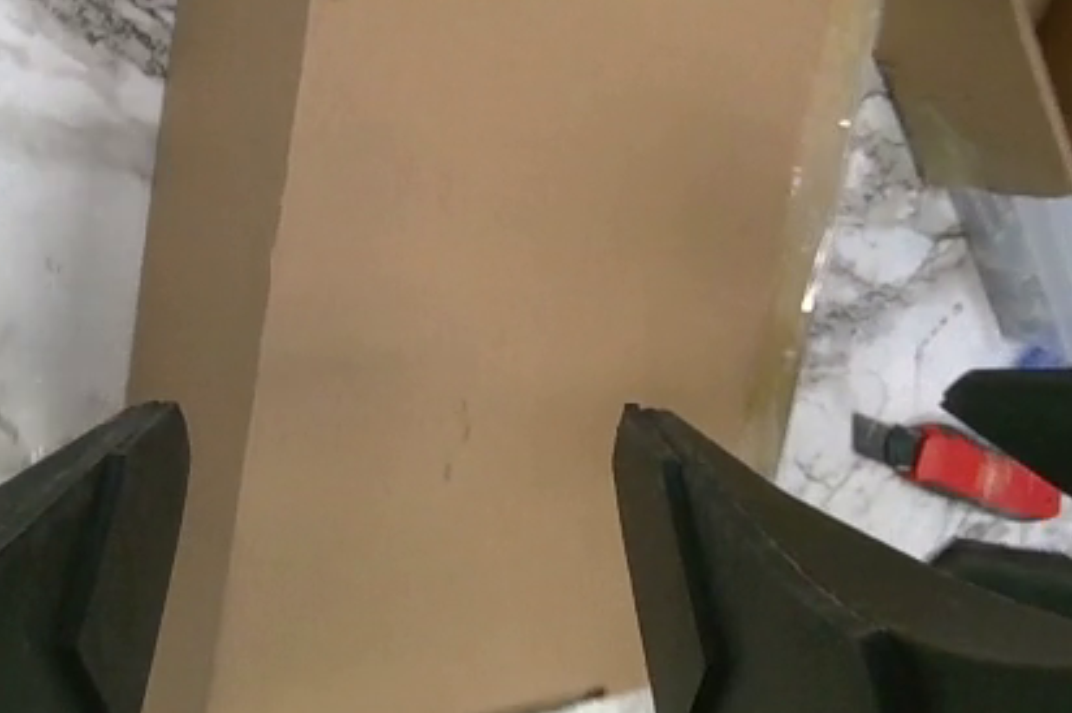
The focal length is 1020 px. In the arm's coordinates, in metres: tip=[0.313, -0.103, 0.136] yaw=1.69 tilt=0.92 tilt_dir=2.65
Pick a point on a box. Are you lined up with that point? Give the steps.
Box: pixel (526, 16)
Going straight down, the gripper lands at: (113, 315)
Error right in the image ≈ 0.070 m
Error up in the image ≈ 0.067 m
Image right, in the arm's axes = (cos(yaw), sin(yaw)) = (cos(1.69), sin(1.69)) = (-0.119, 0.993)
Image up, in the arm's axes = (-sin(yaw), cos(yaw)) = (-0.993, -0.119)
Move = error right * image right + error up * image up = 0.070 * (-0.119, 0.993) + 0.067 * (-0.993, -0.119) = (-0.075, 0.062) m
New position = tip + move = (0.313, -0.103) + (-0.075, 0.062) = (0.238, -0.041) m
Distance to move = sqrt((-0.075)^2 + 0.062^2) = 0.097 m
Lined up (within 0.02 m)? 0.097 >= 0.02, so no
